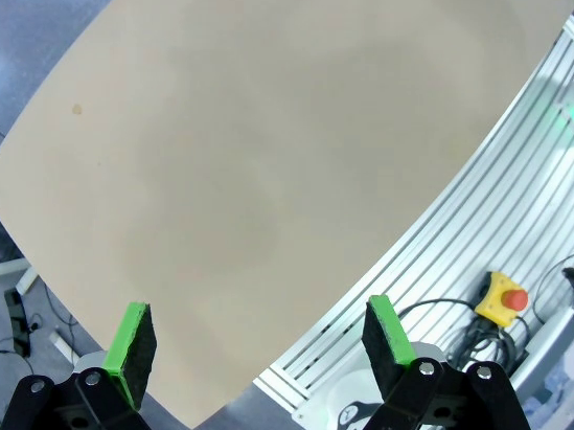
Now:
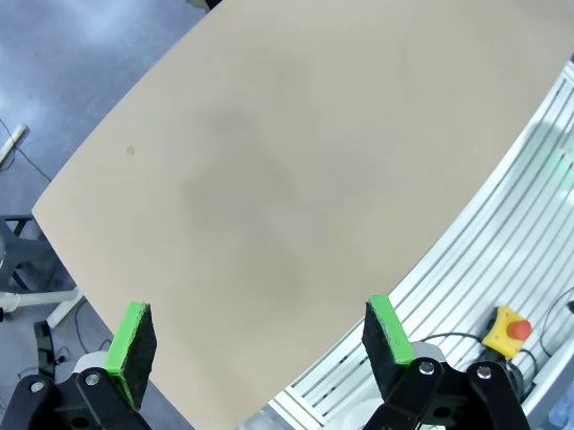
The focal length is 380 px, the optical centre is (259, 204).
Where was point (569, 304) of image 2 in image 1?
[564, 271]
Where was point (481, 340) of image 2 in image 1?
[473, 307]
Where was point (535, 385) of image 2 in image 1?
[528, 354]
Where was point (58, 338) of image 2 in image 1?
[29, 305]
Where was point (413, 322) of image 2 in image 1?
[400, 288]
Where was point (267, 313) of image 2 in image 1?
[240, 290]
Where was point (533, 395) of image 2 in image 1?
[526, 365]
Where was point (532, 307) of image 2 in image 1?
[526, 271]
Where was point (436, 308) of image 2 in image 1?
[425, 272]
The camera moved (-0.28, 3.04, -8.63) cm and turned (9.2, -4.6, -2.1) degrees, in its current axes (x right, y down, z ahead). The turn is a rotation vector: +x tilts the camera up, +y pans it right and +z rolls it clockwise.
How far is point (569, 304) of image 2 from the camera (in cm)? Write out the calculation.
Same point in image 1: (564, 271)
Lens distortion: too large to triangulate
Depth ≈ 55.7 cm
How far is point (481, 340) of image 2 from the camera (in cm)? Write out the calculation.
Same point in image 1: (473, 307)
Lens distortion: too large to triangulate
Depth ≈ 62.7 cm
